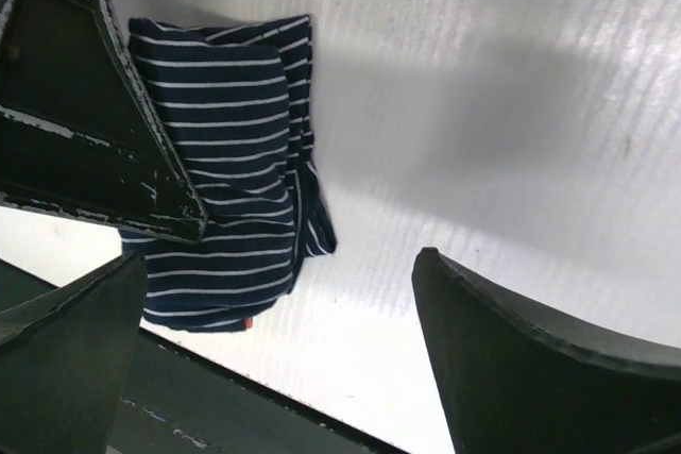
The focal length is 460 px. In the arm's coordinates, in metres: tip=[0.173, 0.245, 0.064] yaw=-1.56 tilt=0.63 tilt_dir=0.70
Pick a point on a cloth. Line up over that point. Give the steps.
Cloth: at (232, 156)
Spot straight below the gripper: (321, 201)
Offset right in the image ~ -0.022 m
Offset up in the image ~ 0.025 m
Image right, in the arm's axes = (cos(yaw), sin(yaw)) = (cos(-1.56), sin(-1.56)) = (0.011, -1.000)
Image up, in the arm's axes = (-sin(yaw), cos(yaw)) = (1.000, 0.011)
Move = offset right * image right + offset up * image up = -0.022 * (0.011, -1.000) + 0.025 * (1.000, 0.011) = (0.025, 0.022) m
Target = tip + move = (0.173, 0.245) + (0.025, 0.022) = (0.198, 0.267) m
Length of the move = sqrt(0.025**2 + 0.022**2) = 0.033 m
Lined up before moving (within 0.02 m)? 0.033 >= 0.02, so no
